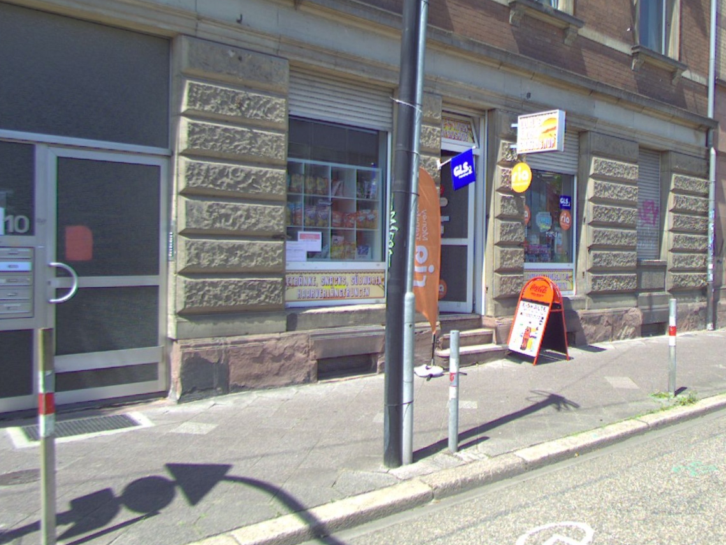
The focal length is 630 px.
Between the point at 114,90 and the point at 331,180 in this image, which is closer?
the point at 114,90

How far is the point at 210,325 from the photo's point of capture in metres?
6.28

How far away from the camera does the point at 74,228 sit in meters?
5.84

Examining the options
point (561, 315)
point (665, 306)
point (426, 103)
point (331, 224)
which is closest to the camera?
point (426, 103)

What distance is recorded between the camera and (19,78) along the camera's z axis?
18.2 ft

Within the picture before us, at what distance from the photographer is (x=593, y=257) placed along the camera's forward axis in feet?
32.1

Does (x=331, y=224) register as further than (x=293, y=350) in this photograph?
Yes

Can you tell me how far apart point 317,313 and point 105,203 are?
236cm

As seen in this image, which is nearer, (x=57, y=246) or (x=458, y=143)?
(x=57, y=246)

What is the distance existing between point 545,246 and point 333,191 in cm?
378

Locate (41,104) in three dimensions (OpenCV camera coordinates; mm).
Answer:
(-2692, -1362, 5603)

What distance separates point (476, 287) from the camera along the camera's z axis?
8885mm

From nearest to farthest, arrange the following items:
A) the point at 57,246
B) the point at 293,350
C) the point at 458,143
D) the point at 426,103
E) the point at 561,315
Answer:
the point at 426,103
the point at 57,246
the point at 293,350
the point at 458,143
the point at 561,315

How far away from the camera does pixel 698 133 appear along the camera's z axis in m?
11.7

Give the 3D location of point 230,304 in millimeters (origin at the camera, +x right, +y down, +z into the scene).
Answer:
(-1287, 295, 6386)

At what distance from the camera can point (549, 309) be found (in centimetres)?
820

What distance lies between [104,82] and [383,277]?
11.9 ft

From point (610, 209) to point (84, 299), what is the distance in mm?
7832

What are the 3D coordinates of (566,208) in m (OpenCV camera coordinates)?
(3.26, -0.98, 9.83)

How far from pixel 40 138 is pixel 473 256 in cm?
542

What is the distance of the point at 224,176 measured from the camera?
6280 mm

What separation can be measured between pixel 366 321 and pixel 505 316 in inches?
93.3

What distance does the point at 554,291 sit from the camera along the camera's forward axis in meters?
9.76
